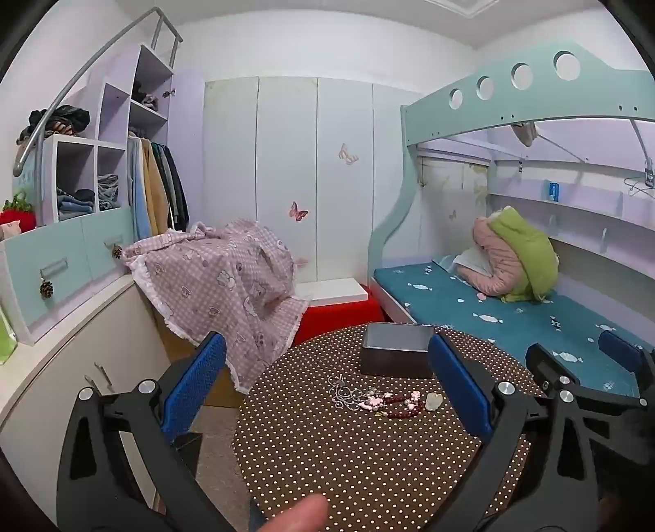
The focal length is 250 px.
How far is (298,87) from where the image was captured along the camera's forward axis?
1.381 metres

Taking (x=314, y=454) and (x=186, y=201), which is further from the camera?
(x=186, y=201)

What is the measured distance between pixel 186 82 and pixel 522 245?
2.350 meters

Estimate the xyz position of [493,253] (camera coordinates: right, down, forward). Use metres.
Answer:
(1.023, -0.062, 1.305)

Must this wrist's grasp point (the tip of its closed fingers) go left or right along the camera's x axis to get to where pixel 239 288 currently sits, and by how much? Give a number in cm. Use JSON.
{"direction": "left", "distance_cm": 33.9}

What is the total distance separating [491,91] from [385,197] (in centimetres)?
106.7

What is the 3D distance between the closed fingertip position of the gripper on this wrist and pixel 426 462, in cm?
30.2

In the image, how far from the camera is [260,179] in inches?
60.01

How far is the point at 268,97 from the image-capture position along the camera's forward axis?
4.485ft

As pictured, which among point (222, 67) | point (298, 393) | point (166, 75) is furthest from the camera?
point (222, 67)

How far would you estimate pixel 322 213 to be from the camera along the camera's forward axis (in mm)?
1669

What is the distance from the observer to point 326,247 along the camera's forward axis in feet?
5.718

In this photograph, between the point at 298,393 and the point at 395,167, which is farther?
the point at 395,167

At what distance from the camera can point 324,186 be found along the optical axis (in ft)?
5.315

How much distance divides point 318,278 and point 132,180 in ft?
4.425

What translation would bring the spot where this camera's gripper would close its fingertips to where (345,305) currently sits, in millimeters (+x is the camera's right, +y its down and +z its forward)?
(107, 217, 1382)

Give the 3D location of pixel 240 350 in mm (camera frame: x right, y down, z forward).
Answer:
(-348, 350, 924)

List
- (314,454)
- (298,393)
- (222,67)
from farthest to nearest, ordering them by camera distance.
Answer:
(222,67) → (298,393) → (314,454)

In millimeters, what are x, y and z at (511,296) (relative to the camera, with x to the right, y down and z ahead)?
(1109, 197, 1213)

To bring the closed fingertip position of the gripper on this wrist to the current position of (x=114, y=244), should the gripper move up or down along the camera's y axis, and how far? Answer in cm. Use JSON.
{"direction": "up", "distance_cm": 11.3}

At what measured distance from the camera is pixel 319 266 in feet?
5.805

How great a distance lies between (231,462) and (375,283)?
1.414 m

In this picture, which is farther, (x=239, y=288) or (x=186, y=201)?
(x=186, y=201)

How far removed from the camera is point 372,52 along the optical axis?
1.379 metres

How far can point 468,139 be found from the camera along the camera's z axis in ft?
4.157

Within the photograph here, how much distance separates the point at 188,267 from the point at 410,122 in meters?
1.597

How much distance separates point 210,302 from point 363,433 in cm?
78.4
